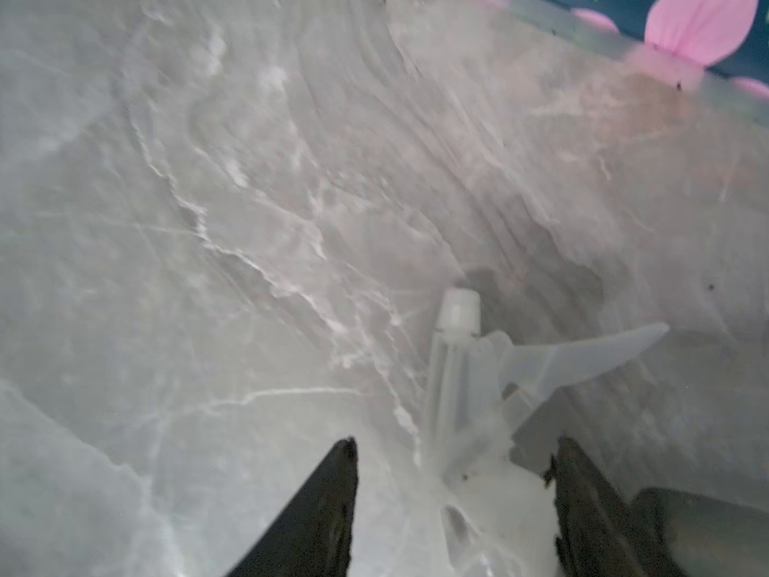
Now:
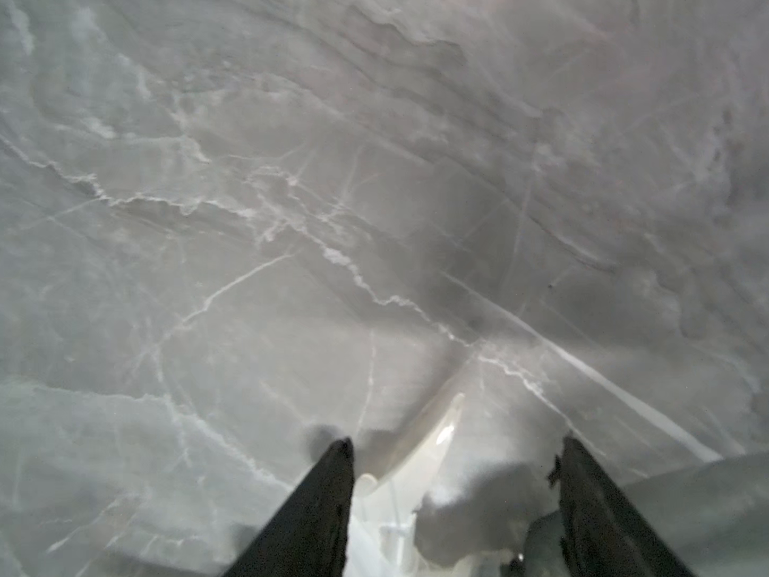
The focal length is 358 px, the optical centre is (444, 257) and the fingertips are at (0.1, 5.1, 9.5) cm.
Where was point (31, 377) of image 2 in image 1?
[11, 376]
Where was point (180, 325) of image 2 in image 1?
[207, 407]
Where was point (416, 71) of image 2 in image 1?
[554, 282]
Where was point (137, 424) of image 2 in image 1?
[96, 495]
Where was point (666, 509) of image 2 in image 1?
out of view
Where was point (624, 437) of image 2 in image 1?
out of view
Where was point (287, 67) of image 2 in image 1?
[437, 215]
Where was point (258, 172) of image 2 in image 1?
[366, 294]
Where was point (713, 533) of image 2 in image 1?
out of view
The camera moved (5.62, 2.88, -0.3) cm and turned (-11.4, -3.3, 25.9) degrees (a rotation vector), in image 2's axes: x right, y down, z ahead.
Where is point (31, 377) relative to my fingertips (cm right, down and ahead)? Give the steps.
Same point in image 1: (11, 376)
Lens distortion: small
Corrected for the turn = (11, 376) rotated by (11.4, 3.3, -25.9) degrees = (157, 445)
Disparity in x = 157 - 31 = 126 px
Pixels from centre = 157 - 444 = -287 px
Depth = (focal length × move right - pixels from centre × move ahead) / disparity = (358 × 5.62 - (-287) × (-0.3)) / 126 = (2011.96 - 86.1) / 126 = 1925.86 / 126 = 15.3 cm
Right of the camera ≈ -17.8 cm
Down from the camera ≈ 4.8 cm
From the fingertips = (right, down, depth) - fingertips = (-17.8, 4.8, 15.3) - (0.1, 5.1, 9.5) = (-17.9, -0.3, 5.8) cm
Between the fingers? no
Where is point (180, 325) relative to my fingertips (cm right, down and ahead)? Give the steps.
Same point in image 1: (207, 407)
Lens distortion: small
Corrected for the turn = (207, 407) rotated by (11.4, 3.3, -25.9) degrees = (316, 400)
Disparity in x = 316 - 180 = 136 px
Pixels from centre = 316 - 444 = -128 px
Depth = (focal length × move right - pixels from centre × move ahead) / disparity = (358 × 5.62 - (-128) × (-0.3)) / 136 = (2011.96 - 38.4) / 136 = 1973.56 / 136 = 14.5 cm
Right of the camera ≈ -10.8 cm
Down from the camera ≈ 2.6 cm
From the fingertips = (right, down, depth) - fingertips = (-10.8, 2.6, 14.5) - (0.1, 5.1, 9.5) = (-10.9, -2.5, 5.0) cm
Between the fingers? no
